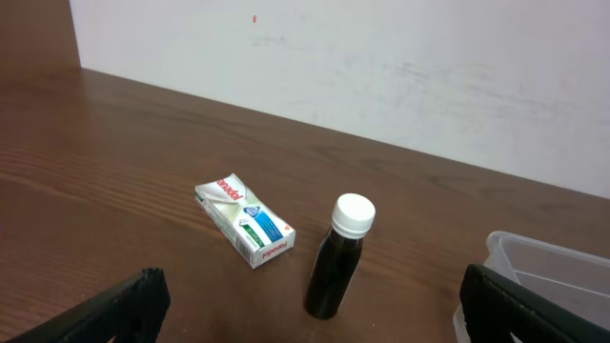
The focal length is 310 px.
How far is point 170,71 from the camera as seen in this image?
0.609 metres

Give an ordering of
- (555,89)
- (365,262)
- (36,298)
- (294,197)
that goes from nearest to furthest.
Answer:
(36,298) < (365,262) < (294,197) < (555,89)

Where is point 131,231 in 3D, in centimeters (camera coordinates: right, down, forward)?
(-17.6, 5.9, 30.7)

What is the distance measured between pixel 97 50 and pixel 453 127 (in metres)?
0.709

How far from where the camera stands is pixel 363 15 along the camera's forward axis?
50.5cm

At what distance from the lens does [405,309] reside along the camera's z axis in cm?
29.3

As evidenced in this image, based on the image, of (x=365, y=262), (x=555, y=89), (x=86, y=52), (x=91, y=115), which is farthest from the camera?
(x=86, y=52)

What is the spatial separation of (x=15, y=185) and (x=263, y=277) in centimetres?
28.8

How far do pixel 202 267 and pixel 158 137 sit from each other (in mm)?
261

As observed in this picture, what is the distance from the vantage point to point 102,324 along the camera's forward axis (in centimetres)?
6.7

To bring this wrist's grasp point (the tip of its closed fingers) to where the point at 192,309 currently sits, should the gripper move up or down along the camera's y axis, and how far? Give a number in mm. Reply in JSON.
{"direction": "down", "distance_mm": 78}

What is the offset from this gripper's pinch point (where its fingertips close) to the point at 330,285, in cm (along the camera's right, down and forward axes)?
(1.9, 5.6, 14.9)

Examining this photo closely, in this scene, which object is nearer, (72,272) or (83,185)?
(72,272)

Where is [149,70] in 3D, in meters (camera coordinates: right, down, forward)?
(-0.316, -0.205, 0.615)

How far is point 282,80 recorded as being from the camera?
0.580m

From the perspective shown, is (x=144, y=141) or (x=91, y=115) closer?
(x=144, y=141)

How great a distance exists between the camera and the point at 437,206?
45.6 cm

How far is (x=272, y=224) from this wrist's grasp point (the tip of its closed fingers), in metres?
0.213

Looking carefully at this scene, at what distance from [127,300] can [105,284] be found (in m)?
0.226

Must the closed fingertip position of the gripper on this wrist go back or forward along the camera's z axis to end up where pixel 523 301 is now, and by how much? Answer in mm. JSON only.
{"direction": "back", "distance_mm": 26}

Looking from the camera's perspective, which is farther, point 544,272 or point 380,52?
point 380,52

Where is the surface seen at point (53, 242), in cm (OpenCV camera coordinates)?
(-23.1, 6.4, 27.9)

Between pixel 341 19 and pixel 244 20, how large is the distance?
0.169 meters

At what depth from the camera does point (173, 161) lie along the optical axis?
424mm

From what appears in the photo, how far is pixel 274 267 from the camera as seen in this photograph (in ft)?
1.000

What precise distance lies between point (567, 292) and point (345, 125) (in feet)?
1.379

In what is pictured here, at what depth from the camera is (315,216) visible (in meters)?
0.383
